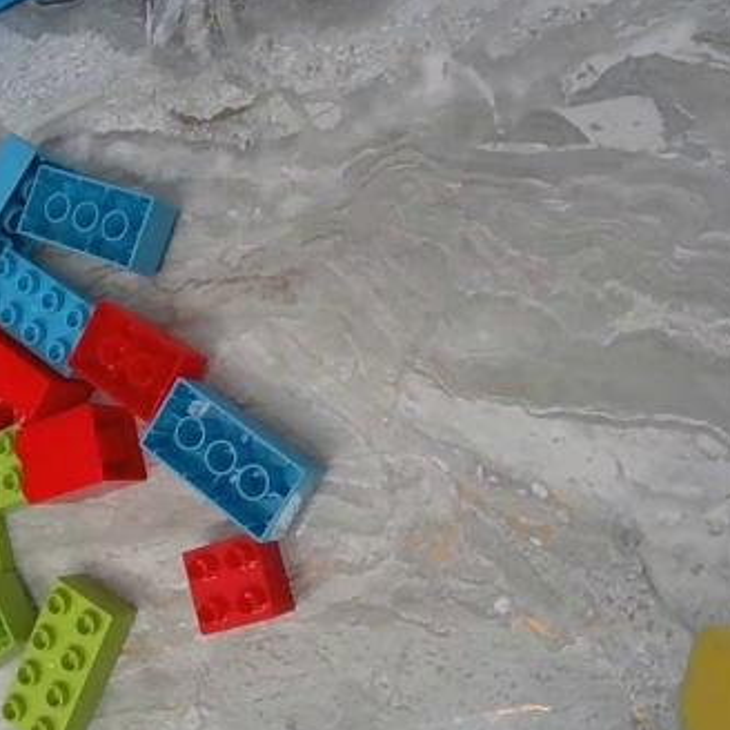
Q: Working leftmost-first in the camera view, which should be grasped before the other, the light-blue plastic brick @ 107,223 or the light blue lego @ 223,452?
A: The light-blue plastic brick
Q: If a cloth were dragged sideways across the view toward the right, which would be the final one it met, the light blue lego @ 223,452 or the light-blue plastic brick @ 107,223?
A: The light blue lego
